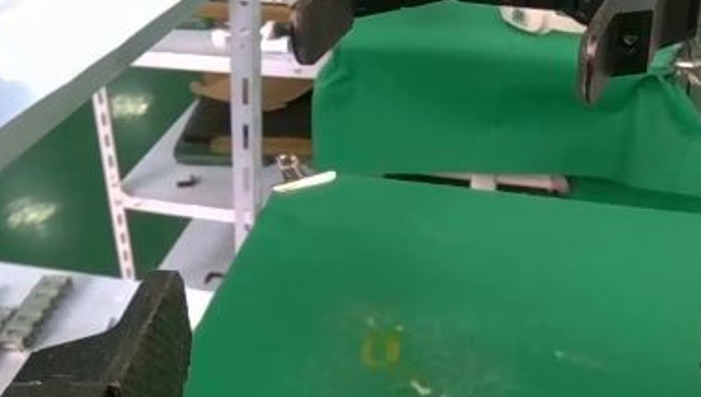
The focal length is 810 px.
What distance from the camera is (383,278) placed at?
30.55 inches

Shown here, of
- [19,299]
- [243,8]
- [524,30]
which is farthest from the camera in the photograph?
[524,30]

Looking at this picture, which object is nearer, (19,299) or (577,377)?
(577,377)

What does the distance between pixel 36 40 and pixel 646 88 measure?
109.2cm

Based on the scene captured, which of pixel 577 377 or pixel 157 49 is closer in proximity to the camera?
pixel 577 377

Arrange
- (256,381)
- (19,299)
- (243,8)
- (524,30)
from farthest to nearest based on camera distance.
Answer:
(524,30) → (19,299) → (243,8) → (256,381)

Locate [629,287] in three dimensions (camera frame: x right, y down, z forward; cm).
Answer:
(27.0, 8.7, 77.0)

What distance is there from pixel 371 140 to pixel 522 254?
2.202ft

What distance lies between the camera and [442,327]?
71.6 cm

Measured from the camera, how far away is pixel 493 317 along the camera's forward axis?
73.1 cm

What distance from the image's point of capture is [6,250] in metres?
2.193

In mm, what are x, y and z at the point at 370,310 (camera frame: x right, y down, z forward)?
(19, 102, 735)

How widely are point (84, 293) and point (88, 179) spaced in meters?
1.651

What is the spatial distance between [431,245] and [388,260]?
52 millimetres

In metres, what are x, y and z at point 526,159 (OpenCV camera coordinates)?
(0.314, -0.068, 1.433)

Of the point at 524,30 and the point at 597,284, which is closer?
the point at 597,284

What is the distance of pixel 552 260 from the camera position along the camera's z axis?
809 mm

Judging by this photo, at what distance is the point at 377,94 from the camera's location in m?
1.414

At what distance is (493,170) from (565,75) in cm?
21.1

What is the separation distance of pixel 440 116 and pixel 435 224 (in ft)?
1.931

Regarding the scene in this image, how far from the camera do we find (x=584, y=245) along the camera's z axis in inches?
32.74

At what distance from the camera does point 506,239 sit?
83.8 centimetres

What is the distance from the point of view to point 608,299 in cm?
75.4
